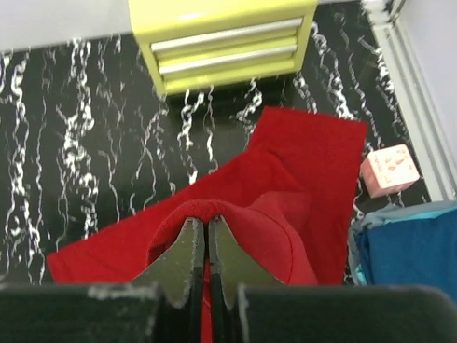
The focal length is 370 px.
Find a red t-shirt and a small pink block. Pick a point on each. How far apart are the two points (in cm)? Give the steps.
Red t-shirt: at (300, 171), depth ≈ 62.2 cm
Small pink block: at (389, 170), depth ≈ 55.2 cm
Difference in the image plane ≈ 11.8 cm
Depth difference = 62.2 - 55.2 = 7.0 cm
Distance = sqrt(difference in the image plane^2 + depth difference^2) = sqrt(11.8^2 + 7.0^2) = 13.7 cm
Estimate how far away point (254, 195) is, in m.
0.612
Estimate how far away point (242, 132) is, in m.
0.661
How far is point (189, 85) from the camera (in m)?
0.683
